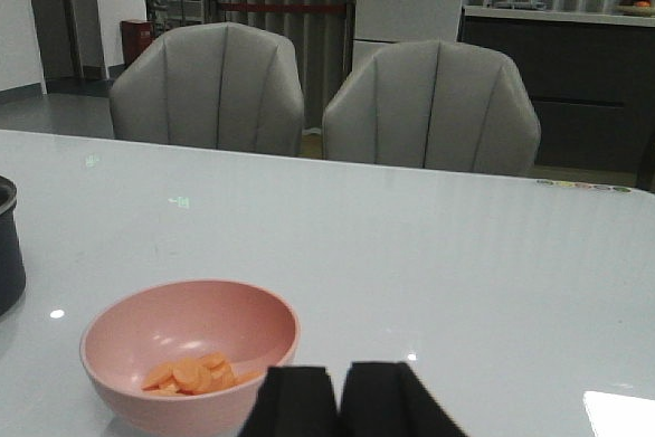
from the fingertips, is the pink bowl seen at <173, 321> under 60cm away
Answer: yes
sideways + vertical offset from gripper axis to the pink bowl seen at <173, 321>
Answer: left 11.8cm / down 11.9cm
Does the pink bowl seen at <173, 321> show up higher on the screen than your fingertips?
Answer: yes
